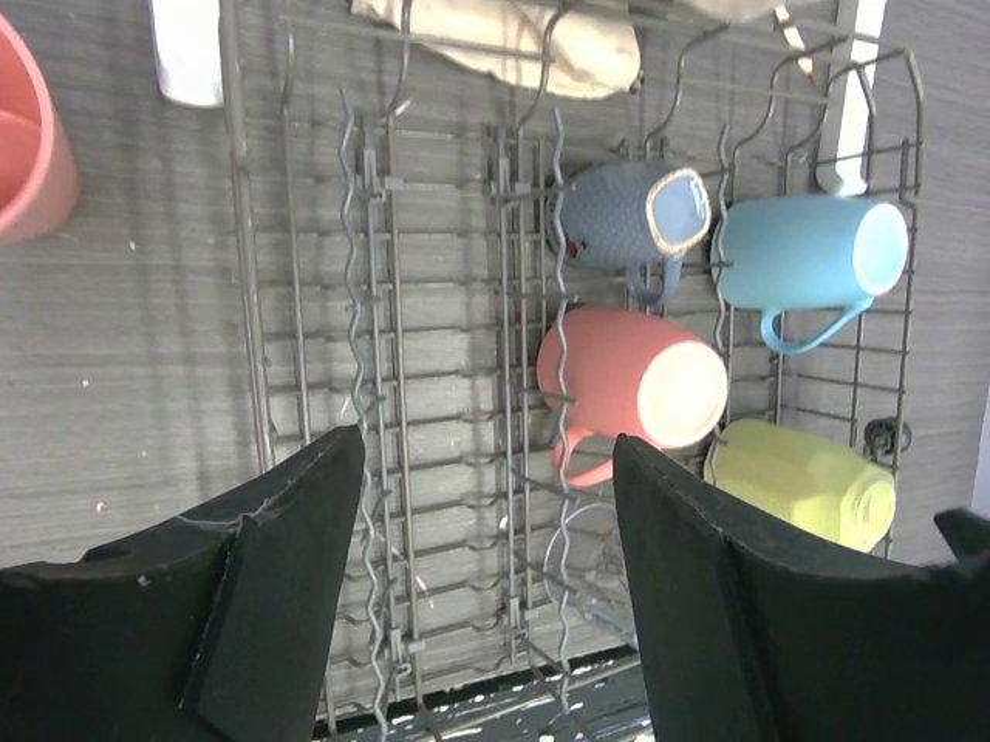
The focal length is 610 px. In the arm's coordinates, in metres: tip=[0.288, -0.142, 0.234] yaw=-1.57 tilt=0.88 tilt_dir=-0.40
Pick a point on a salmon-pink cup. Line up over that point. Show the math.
Salmon-pink cup: pixel (39, 176)
Going straight down, the gripper lands at: (324, 367)
Error right in the image ≈ -0.106 m
Error up in the image ≈ 0.072 m
Image right, in the arm's axes = (cos(yaw), sin(yaw)) = (cos(-1.57), sin(-1.57)) = (0.001, -1.000)
Image up, in the arm's axes = (-sin(yaw), cos(yaw)) = (1.000, 0.001)
Move = error right * image right + error up * image up = -0.106 * (0.001, -1.000) + 0.072 * (1.000, 0.001) = (0.072, 0.106) m
Goal = tip + move = (0.288, -0.142) + (0.072, 0.106) = (0.360, -0.036) m
Distance to move = sqrt(0.072^2 + 0.106^2) = 0.128 m
Lined up to begin with (within 0.02 m)? 0.128 >= 0.02, so no
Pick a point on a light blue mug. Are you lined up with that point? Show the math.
Light blue mug: pixel (798, 251)
Going straight down, the gripper lands at: (324, 367)
Error right in the image ≈ 0.289 m
Error up in the image ≈ 0.075 m
Image right, in the arm's axes = (cos(yaw), sin(yaw)) = (cos(-1.57), sin(-1.57)) = (0.001, -1.000)
Image up, in the arm's axes = (-sin(yaw), cos(yaw)) = (1.000, 0.001)
Move = error right * image right + error up * image up = 0.289 * (0.001, -1.000) + 0.075 * (1.000, 0.001) = (0.075, -0.289) m
Goal = tip + move = (0.288, -0.142) + (0.075, -0.289) = (0.363, -0.431) m
Distance to move = sqrt(0.075^2 + (-0.289)^2) = 0.299 m
Lined up (within 0.02 m)? 0.299 >= 0.02, so no
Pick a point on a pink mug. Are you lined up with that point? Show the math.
Pink mug: pixel (644, 379)
Going straight down, the gripper lands at: (324, 367)
Error right in the image ≈ 0.141 m
Error up in the image ≈ -0.001 m
Image right, in the arm's axes = (cos(yaw), sin(yaw)) = (cos(-1.57), sin(-1.57)) = (0.001, -1.000)
Image up, in the arm's axes = (-sin(yaw), cos(yaw)) = (1.000, 0.001)
Move = error right * image right + error up * image up = 0.141 * (0.001, -1.000) + (-0.001) * (1.000, 0.001) = (-0.001, -0.141) m
Goal = tip + move = (0.288, -0.142) + (-0.001, -0.141) = (0.287, -0.283) m
Distance to move = sqrt((-0.001)^2 + (-0.141)^2) = 0.141 m
Lined up (within 0.02 m)? 0.141 >= 0.02, so no
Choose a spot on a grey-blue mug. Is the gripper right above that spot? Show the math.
Grey-blue mug: pixel (634, 217)
Going straight down, the gripper lands at: (324, 367)
Error right in the image ≈ 0.148 m
Error up in the image ≈ 0.084 m
Image right, in the arm's axes = (cos(yaw), sin(yaw)) = (cos(-1.57), sin(-1.57)) = (0.001, -1.000)
Image up, in the arm's axes = (-sin(yaw), cos(yaw)) = (1.000, 0.001)
Move = error right * image right + error up * image up = 0.148 * (0.001, -1.000) + 0.084 * (1.000, 0.001) = (0.084, -0.148) m
Goal = tip + move = (0.288, -0.142) + (0.084, -0.148) = (0.372, -0.290) m
Distance to move = sqrt(0.084^2 + (-0.148)^2) = 0.170 m
Lined up (within 0.02 m)? 0.170 >= 0.02, so no
